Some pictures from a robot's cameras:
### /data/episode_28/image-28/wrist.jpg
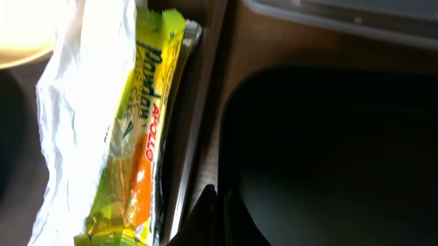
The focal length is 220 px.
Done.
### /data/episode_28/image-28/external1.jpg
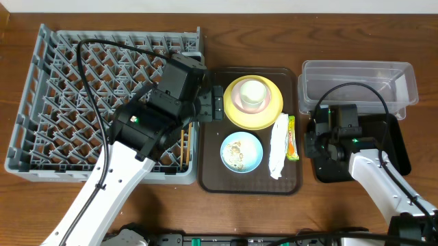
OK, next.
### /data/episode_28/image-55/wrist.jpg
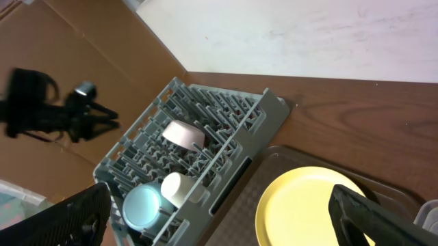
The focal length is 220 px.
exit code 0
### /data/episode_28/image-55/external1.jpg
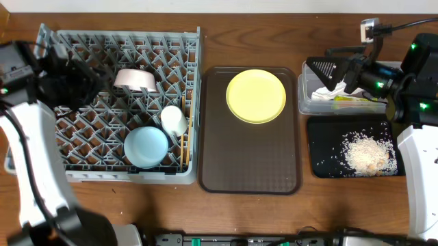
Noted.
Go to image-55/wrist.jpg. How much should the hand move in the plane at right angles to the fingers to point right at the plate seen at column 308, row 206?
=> Right: 15.7 cm, down: 22.1 cm.
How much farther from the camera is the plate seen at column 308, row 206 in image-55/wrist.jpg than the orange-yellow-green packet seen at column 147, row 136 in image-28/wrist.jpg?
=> 26.8 cm.
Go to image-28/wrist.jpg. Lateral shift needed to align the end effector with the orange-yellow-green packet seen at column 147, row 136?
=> Left: 3.6 cm.
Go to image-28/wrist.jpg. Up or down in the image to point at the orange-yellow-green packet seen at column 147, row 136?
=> Up.
